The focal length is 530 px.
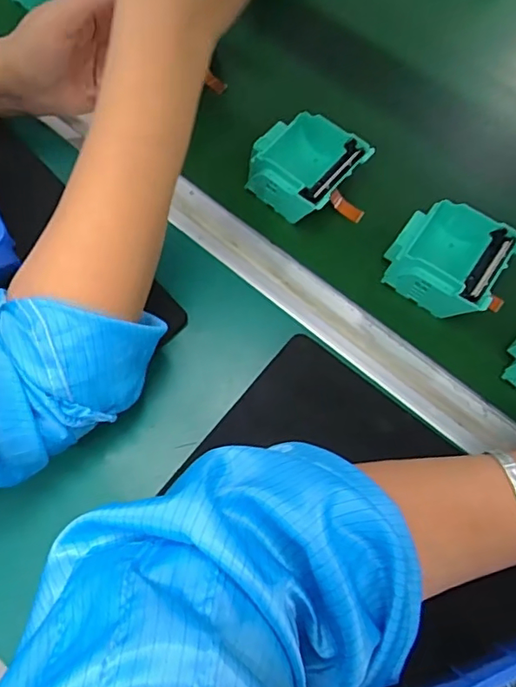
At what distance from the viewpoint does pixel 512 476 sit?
29.3cm

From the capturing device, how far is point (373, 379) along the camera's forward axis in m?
0.382

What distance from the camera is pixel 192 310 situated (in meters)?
0.401

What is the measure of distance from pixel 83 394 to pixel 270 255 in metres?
0.191

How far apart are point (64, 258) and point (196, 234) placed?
0.156 meters

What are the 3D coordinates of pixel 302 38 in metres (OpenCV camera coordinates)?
(0.043, -0.299, 0.534)

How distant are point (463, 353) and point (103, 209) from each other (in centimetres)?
28.2

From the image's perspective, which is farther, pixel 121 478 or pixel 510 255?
pixel 510 255

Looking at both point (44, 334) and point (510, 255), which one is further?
point (510, 255)

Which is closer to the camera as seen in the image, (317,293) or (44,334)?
(44,334)

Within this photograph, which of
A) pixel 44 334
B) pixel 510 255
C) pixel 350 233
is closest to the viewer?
pixel 44 334

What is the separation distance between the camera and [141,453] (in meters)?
0.362

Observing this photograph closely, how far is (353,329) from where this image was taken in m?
0.401

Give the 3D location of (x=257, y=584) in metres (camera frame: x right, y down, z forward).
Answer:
(0.000, 0.104, 0.223)

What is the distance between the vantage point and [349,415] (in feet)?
1.209

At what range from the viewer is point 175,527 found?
23.4 cm

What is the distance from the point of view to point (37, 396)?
28.4cm

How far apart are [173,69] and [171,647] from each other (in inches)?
10.39

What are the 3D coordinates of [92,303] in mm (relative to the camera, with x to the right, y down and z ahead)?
(-92, -22, 292)

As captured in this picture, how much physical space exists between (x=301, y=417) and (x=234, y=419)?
0.046m

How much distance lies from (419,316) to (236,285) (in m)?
0.144

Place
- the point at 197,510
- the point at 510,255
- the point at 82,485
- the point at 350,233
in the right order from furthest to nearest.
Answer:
the point at 350,233
the point at 510,255
the point at 82,485
the point at 197,510

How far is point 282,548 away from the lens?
26.0cm
